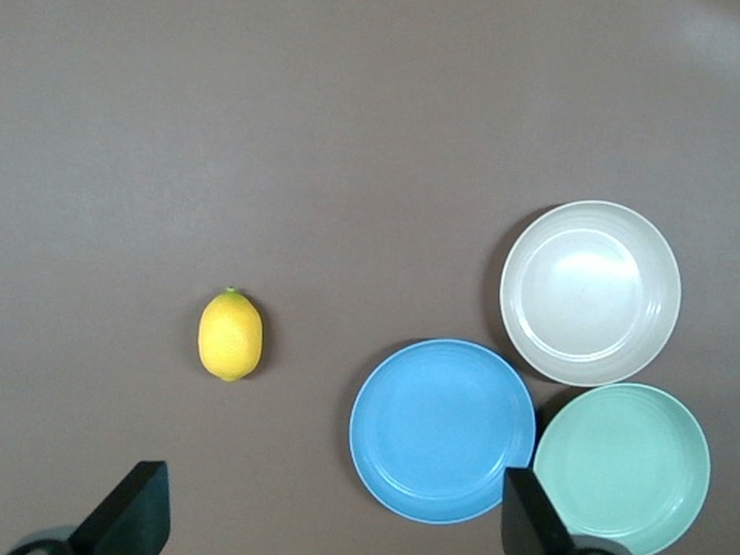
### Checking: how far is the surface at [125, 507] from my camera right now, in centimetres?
12.4

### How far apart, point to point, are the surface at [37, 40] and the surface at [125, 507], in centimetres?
61.9

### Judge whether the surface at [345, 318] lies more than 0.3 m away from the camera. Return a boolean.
True

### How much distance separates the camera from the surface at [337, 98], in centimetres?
60.2

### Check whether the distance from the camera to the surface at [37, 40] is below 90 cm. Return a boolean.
True

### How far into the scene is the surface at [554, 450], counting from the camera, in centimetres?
61.5

